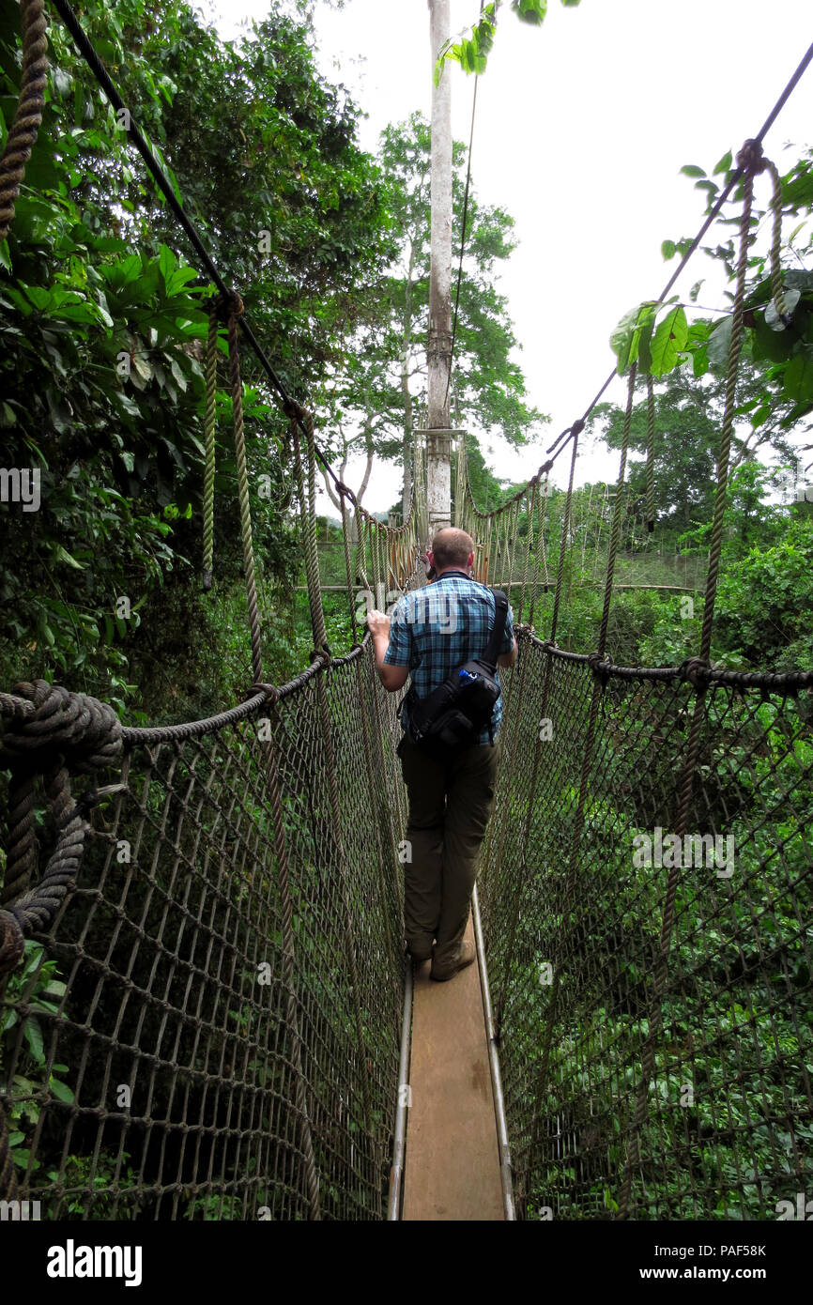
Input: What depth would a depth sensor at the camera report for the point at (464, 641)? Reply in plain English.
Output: The point at (464, 641) appears at a camera distance of 10.2 feet.
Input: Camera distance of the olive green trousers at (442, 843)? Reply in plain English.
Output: From where the picture was taken, the olive green trousers at (442, 843) is about 11.1 feet away.
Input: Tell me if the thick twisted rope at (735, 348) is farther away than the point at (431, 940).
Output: no
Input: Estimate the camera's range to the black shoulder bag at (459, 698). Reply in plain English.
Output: Along the camera's viewing axis, the black shoulder bag at (459, 698) is 9.8 feet out.
